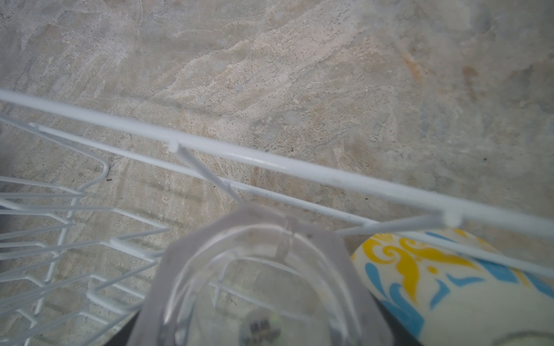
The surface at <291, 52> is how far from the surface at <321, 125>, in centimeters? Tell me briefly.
approx 7.6 centimeters

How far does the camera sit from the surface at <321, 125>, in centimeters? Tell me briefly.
That's 17.3 centimeters.

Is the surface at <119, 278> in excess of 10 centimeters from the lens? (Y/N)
Y

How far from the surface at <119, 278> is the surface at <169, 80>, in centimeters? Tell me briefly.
18.7 centimeters or so.

